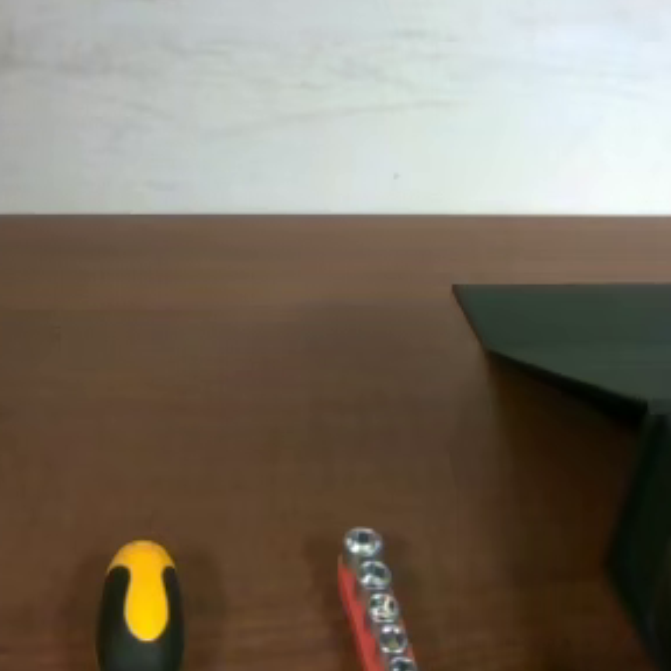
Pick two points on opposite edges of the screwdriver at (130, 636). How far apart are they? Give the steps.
True span ≈ 2.8 cm
Opposite edges: (99, 636), (182, 636)
Span in pixels = 182 - 99 = 83 px
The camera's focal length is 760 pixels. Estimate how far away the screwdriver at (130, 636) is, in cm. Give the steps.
Distance from the camera = focal length · true span / span in pixels = 760 · 2.8 / 83 = 25.6 cm
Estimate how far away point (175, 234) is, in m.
0.58
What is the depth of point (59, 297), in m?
0.49
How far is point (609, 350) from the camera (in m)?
0.46
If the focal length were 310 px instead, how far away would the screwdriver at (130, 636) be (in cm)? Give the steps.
Distance from the camera = focal length · true span / span in pixels = 310 · 2.8 / 83 = 10.5 cm
